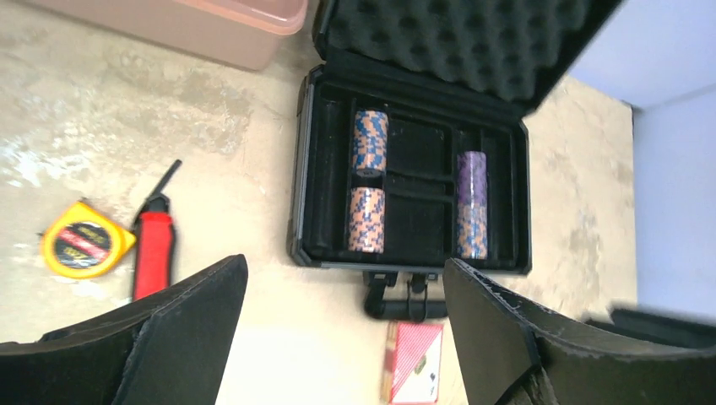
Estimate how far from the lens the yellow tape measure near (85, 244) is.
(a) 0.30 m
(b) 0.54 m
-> (a)
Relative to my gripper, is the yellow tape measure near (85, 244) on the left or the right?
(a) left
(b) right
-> (a)
